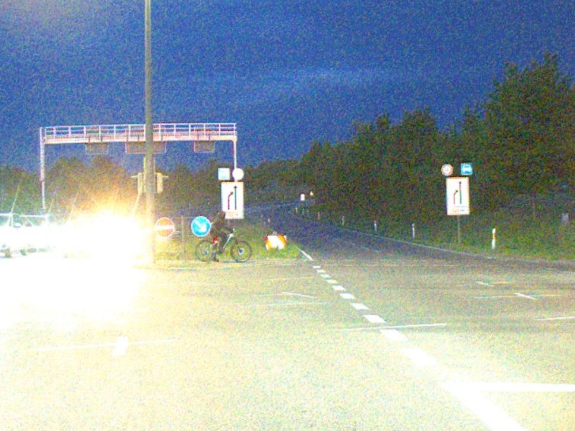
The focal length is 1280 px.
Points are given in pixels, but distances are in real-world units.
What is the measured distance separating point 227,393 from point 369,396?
50.6 inches

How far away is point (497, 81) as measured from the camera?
71.6 m

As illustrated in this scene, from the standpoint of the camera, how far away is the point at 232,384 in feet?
39.4

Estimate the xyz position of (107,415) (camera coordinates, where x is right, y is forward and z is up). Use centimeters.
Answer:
(-143, 1021, -153)

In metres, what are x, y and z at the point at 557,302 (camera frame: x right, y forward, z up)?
(5.22, 24.70, -1.60)

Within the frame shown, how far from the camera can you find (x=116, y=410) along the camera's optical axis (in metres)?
10.3

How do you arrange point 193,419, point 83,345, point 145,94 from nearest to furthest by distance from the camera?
1. point 193,419
2. point 83,345
3. point 145,94

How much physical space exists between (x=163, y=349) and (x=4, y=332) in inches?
124

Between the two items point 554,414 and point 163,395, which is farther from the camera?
point 163,395

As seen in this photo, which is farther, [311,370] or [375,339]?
[375,339]

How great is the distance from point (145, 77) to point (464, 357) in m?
28.8

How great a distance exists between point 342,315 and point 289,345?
5.55 metres

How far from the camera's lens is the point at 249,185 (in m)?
73.3

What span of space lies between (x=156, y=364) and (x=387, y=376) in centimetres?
259

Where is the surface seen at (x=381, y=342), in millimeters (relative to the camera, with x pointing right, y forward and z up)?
(1212, 16493, -1571)

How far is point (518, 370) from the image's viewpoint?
1336cm

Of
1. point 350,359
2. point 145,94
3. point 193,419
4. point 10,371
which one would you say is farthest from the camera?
point 145,94

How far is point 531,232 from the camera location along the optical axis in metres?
63.4

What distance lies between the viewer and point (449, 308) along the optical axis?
23021 millimetres

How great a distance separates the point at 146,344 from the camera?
52.4ft

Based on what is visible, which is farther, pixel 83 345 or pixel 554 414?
pixel 83 345

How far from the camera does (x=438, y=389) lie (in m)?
11.8

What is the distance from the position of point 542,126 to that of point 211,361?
55.9 meters
